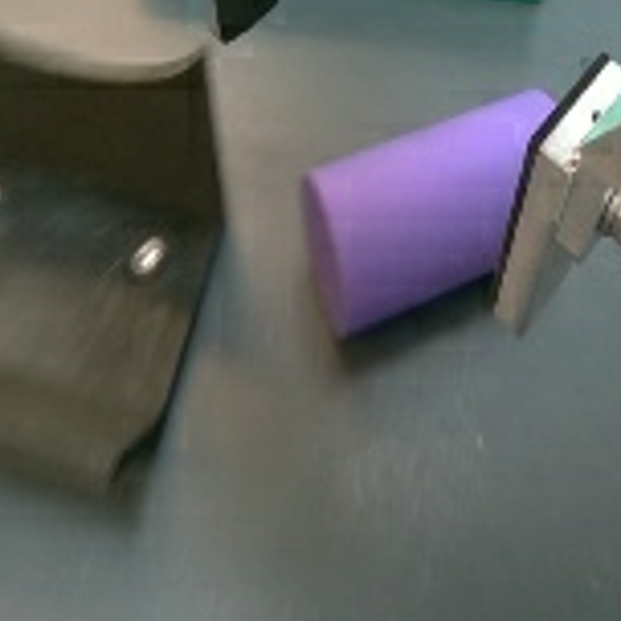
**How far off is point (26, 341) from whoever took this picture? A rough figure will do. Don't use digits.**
Twenty-five centimetres

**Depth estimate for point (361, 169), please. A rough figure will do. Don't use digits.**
Twenty-three centimetres

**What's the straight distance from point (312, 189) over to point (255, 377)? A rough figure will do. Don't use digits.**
Six centimetres

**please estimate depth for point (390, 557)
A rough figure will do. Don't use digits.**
Twenty-three centimetres

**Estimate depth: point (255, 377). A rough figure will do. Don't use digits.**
Twenty-five centimetres

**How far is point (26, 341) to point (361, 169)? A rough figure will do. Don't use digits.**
Fourteen centimetres

